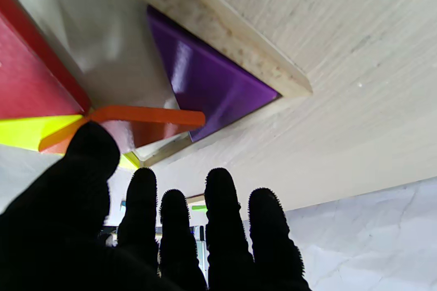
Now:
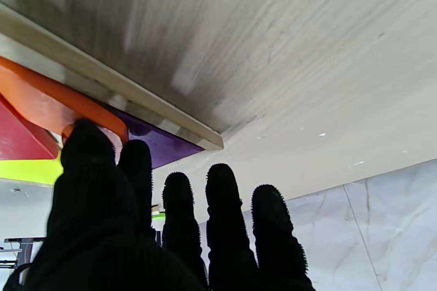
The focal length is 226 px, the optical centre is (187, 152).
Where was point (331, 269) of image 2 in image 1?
[427, 284]
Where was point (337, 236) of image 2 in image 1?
[436, 242]
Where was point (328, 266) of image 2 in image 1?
[422, 279]
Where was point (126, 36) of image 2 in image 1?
out of view
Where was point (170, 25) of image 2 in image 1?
out of view
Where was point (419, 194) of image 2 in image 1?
out of view
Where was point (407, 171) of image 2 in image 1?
out of view
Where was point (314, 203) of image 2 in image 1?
[399, 199]
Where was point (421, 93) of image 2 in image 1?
out of view
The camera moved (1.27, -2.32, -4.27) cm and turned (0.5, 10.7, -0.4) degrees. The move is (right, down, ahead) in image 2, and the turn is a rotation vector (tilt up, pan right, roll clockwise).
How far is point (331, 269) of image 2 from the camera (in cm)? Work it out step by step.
In image 1: (427, 284)
Lens distortion: too large to triangulate
Depth: about 43.0 cm
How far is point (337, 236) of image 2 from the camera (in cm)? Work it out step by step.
In image 1: (436, 242)
Lens distortion: too large to triangulate
Depth: about 42.8 cm
